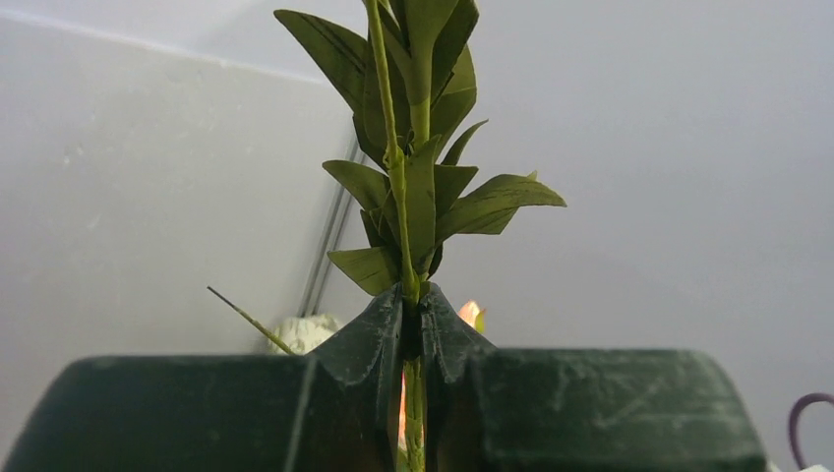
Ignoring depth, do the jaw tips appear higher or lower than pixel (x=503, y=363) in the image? higher
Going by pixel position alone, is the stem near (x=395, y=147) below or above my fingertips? above
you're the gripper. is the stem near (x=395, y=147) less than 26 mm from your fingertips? no
